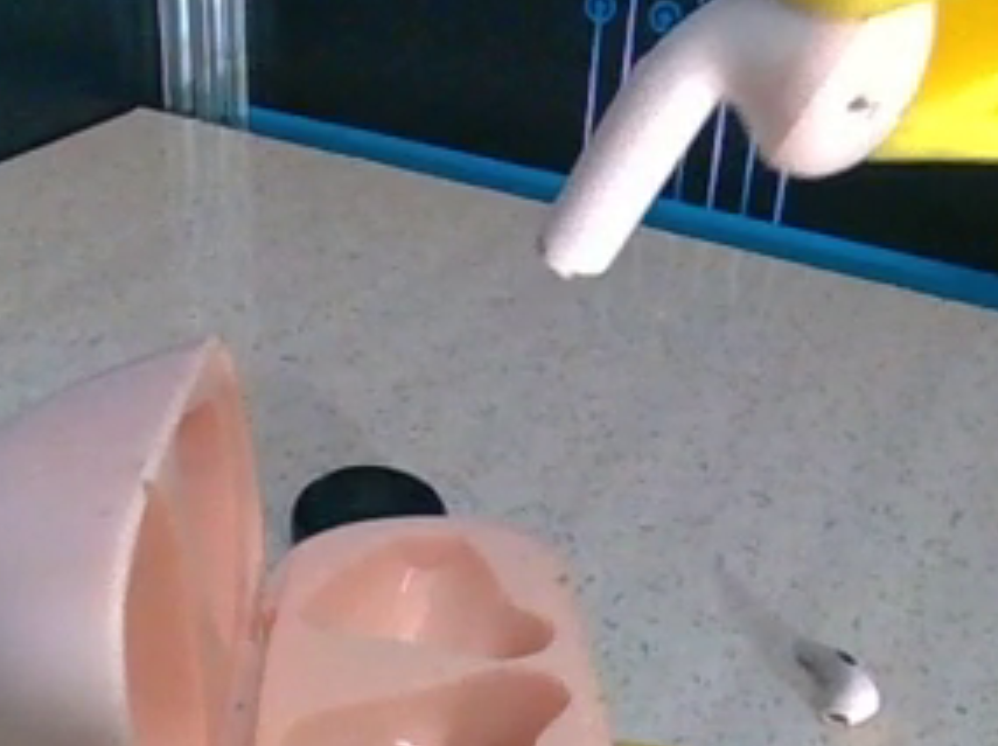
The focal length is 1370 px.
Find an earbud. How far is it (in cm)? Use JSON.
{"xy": [814, 75], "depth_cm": 8.9}
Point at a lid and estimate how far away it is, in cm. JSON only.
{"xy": [54, 646], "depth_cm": 5.8}
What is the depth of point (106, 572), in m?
0.060
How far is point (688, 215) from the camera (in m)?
0.720
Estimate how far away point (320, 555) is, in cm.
9.2
